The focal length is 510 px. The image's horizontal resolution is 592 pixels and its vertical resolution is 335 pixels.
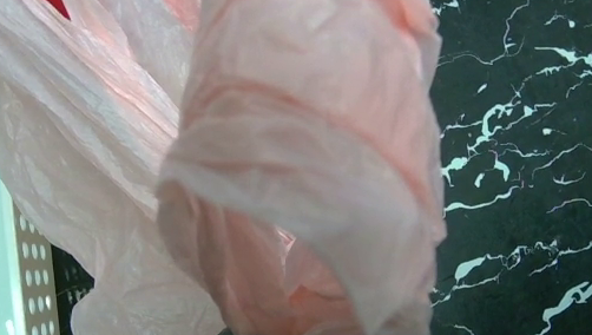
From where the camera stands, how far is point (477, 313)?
0.352 m

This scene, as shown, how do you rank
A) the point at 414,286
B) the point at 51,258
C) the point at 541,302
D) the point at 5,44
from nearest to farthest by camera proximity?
1. the point at 414,286
2. the point at 5,44
3. the point at 51,258
4. the point at 541,302

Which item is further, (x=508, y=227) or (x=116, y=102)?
(x=508, y=227)

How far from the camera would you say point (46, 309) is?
28.0 cm

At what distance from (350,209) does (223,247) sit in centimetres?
2.6

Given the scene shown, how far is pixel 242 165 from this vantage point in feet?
0.272

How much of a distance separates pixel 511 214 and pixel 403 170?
318 mm

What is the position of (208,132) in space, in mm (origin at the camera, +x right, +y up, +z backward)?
(-15, 6, -86)

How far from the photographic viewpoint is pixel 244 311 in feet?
0.303

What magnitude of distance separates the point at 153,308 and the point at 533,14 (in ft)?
1.226

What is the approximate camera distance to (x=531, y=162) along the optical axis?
38.0 centimetres

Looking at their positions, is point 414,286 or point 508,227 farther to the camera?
point 508,227

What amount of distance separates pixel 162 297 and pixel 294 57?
9.5 cm

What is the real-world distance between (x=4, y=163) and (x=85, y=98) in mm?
45

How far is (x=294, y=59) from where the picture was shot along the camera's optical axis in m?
0.086

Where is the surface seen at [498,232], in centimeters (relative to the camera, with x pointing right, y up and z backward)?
(14.6, -4.8, -36.6)

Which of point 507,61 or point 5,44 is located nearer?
point 5,44

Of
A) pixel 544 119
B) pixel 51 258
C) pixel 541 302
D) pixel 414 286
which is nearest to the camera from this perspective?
pixel 414 286

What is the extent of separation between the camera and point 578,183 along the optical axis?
1.254 ft

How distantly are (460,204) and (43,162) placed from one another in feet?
0.946

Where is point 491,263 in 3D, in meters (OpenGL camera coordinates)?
(0.140, -0.069, -0.361)

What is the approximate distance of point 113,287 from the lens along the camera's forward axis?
158mm

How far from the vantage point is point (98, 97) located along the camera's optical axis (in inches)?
5.36
